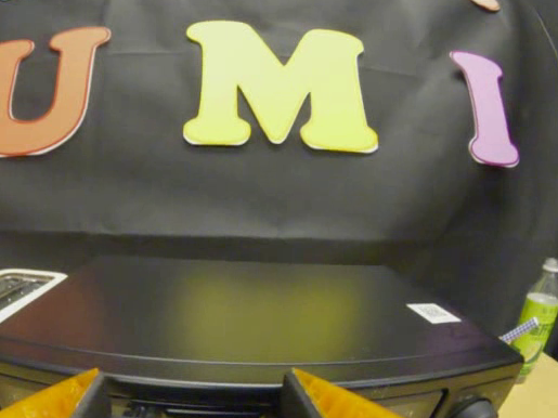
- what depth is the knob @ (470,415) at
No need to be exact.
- about 6 inches
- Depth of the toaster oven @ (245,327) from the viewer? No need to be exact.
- about 8 inches
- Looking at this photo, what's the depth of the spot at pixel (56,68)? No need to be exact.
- about 22 inches
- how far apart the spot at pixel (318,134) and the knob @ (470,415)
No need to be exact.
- about 22 inches
